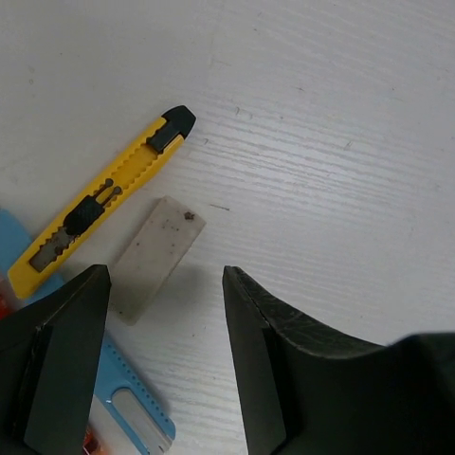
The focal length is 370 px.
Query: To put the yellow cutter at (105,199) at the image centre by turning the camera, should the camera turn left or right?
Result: Left.
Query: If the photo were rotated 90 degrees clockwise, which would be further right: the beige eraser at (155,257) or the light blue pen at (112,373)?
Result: The beige eraser.
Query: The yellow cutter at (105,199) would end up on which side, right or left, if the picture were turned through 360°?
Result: Left.
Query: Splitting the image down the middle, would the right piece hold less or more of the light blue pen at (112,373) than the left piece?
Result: Less.
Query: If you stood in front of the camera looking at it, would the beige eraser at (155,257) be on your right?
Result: Yes.
